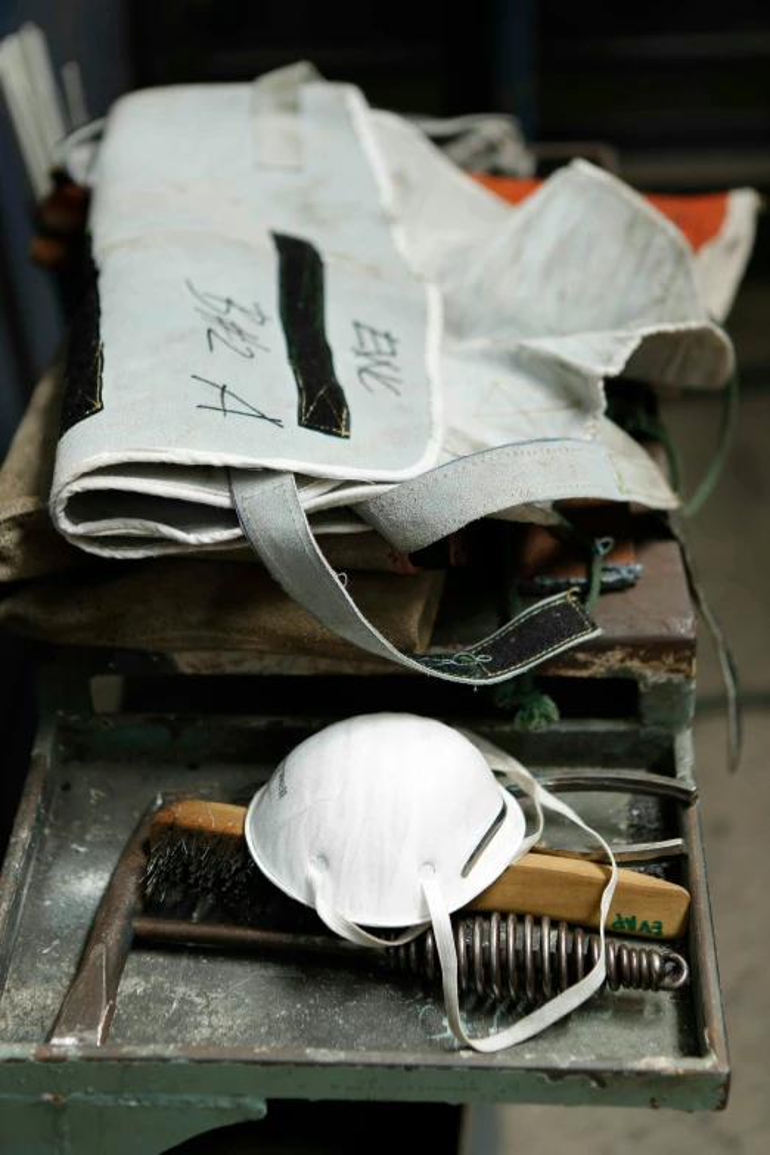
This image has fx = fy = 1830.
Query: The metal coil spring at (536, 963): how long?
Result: 14.0 centimeters
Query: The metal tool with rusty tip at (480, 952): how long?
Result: 28.1 centimeters
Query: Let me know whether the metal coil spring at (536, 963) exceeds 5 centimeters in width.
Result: no
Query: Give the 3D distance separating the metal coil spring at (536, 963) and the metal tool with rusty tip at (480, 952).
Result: 2.7 centimeters
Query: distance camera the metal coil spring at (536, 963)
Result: 85.4 centimeters
